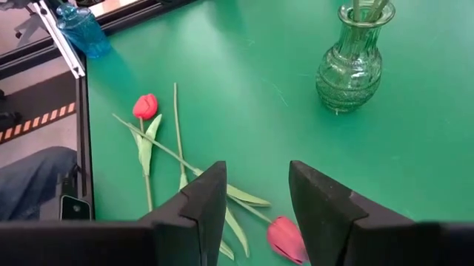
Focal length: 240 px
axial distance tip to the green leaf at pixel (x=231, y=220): 115 millimeters
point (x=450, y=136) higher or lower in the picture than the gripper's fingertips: higher
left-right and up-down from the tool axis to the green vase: right by 117 millimeters, then up by 25 millimeters
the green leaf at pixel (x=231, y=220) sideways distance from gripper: left by 16 millimeters
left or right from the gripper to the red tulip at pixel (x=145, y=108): left
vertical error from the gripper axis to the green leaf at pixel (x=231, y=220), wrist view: down by 128 millimeters
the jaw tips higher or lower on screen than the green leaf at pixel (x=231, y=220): higher
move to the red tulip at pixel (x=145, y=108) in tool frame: left by 151 millimeters, then down by 42 millimeters, then forward by 265 millimeters
